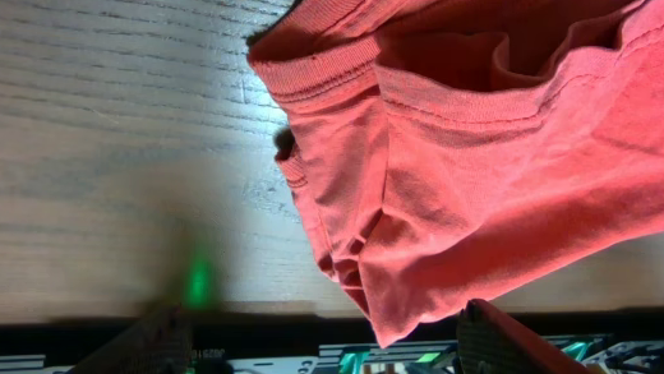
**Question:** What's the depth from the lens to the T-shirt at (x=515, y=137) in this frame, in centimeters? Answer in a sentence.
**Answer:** The camera is separated from the T-shirt at (x=515, y=137) by 14cm.

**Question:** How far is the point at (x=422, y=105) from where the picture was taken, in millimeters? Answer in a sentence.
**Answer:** In this image, the depth of the point at (x=422, y=105) is roughly 138mm.

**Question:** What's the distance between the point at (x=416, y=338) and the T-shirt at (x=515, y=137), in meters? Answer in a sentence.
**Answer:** The direct distance between the point at (x=416, y=338) and the T-shirt at (x=515, y=137) works out to 0.26m.

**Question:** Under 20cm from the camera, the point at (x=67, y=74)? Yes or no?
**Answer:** yes

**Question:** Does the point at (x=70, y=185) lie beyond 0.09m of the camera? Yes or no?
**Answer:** yes

